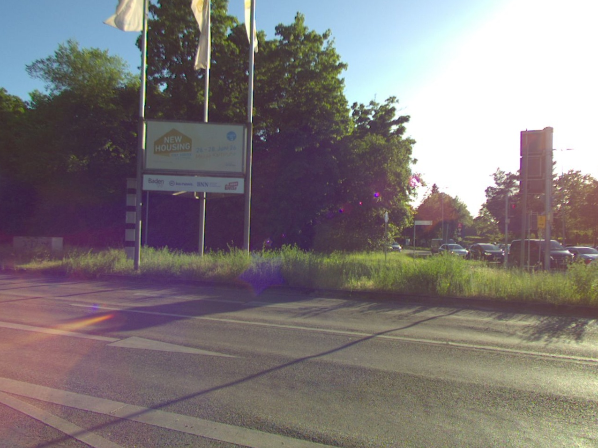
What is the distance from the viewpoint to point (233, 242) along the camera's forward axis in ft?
112

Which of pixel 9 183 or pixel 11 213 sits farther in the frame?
pixel 9 183

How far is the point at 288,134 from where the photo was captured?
1179 inches

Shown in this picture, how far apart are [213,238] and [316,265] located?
74.9ft

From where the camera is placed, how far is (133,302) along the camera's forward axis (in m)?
9.70

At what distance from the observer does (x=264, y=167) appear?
32.7 meters

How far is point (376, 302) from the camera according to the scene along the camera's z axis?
9851mm

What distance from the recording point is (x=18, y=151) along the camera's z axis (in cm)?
4591

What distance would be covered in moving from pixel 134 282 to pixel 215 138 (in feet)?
15.5

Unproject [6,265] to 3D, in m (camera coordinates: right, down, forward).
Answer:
(-10.34, 1.43, 16.48)

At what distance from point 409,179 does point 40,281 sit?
2617 cm

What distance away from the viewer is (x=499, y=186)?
73.6m

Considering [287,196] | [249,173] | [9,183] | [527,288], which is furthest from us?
[9,183]

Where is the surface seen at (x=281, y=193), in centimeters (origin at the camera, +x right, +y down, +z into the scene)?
(-119, -200, 3169)

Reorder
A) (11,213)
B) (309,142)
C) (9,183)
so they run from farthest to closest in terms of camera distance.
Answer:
(9,183) > (11,213) > (309,142)

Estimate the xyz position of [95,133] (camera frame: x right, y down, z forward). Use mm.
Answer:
(-16039, -6969, 36816)

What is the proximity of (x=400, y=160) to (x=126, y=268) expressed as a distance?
2652cm

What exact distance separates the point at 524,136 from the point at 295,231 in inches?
594

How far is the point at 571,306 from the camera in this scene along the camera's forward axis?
8633mm

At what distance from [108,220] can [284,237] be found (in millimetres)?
14058

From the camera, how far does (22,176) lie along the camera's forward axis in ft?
136

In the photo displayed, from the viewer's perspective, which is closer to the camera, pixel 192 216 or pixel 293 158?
pixel 192 216

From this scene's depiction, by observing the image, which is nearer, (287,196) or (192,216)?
(192,216)
